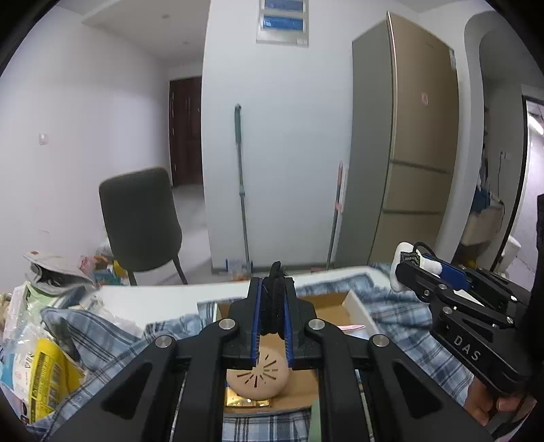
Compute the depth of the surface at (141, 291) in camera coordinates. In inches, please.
15 in
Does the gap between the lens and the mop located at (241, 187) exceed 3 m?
no
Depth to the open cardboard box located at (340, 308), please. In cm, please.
36 cm
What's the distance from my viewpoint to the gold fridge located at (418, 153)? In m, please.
0.78 m
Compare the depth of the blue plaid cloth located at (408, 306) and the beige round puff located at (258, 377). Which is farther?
the blue plaid cloth
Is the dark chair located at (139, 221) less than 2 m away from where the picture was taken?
yes
